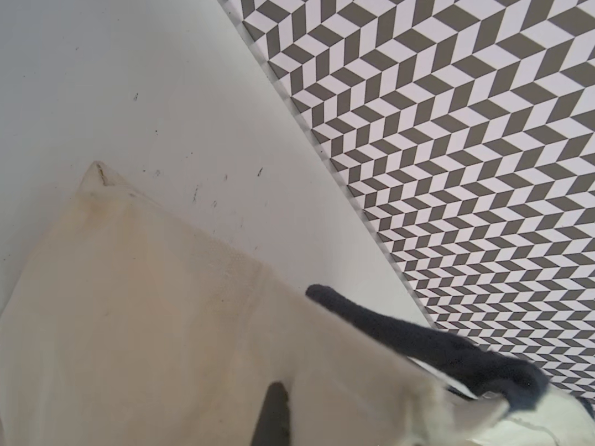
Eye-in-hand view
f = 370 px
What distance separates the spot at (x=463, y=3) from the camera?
It's roughly 36.4 centimeters from the lens.

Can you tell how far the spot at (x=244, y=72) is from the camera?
Roughly 43.9 centimeters from the viewpoint.

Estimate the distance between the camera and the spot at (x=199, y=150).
That's 38.8 centimeters.

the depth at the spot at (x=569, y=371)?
Maybe 71.6 centimeters.

